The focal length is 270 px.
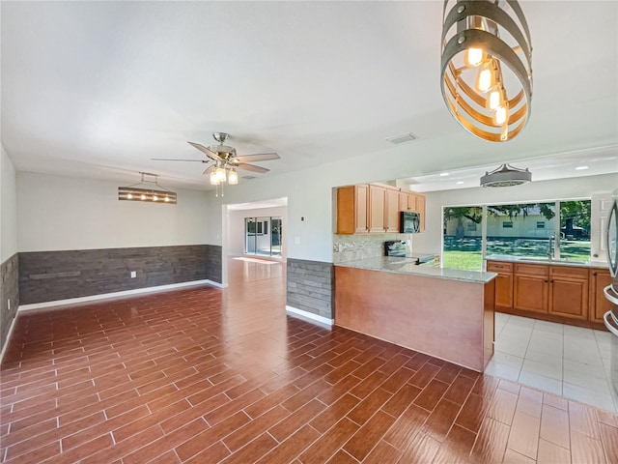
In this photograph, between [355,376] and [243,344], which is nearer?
[355,376]

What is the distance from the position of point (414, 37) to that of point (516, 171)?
2.52m

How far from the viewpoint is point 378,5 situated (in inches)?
48.7

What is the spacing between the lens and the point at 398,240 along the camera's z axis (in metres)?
5.86

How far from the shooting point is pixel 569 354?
3.13m

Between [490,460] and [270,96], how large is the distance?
2901mm

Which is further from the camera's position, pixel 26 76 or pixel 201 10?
pixel 26 76

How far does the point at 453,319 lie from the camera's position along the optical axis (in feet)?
9.84

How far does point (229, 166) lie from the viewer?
296 centimetres

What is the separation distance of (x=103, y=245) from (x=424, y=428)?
6.39 metres

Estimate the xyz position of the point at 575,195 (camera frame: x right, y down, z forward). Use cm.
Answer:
(483, -66, 492)

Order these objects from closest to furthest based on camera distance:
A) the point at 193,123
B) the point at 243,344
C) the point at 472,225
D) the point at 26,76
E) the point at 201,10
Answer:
the point at 201,10
the point at 26,76
the point at 193,123
the point at 243,344
the point at 472,225

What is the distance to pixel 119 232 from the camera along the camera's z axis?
5852 mm

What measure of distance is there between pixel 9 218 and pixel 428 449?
5654mm

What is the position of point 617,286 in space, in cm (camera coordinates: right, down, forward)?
(276, 49, 243)

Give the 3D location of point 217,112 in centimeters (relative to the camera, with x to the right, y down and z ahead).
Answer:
(-78, -102, 233)

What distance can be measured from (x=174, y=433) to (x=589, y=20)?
346 centimetres

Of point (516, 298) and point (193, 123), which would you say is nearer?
point (193, 123)

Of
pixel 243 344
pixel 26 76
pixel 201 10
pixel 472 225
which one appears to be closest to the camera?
pixel 201 10

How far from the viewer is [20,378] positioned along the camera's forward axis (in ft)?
8.71

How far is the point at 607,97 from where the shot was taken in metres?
2.07

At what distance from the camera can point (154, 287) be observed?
6.30 meters

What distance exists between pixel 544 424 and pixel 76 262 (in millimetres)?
7171
